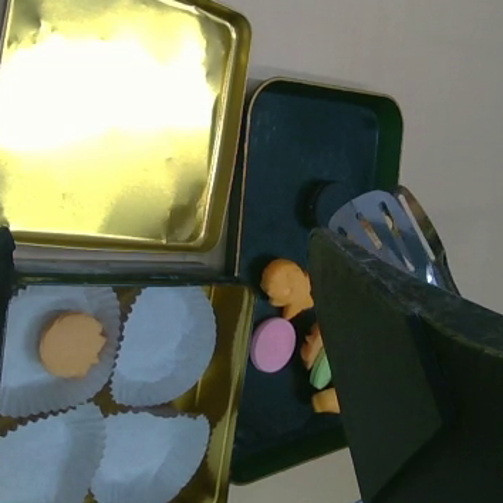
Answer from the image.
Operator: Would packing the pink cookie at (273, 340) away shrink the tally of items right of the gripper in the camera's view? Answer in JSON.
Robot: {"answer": "yes"}
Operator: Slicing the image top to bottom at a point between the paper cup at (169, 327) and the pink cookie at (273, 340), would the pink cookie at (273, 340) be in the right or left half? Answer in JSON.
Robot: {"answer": "right"}
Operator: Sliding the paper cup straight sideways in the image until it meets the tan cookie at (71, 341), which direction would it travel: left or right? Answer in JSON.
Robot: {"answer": "left"}
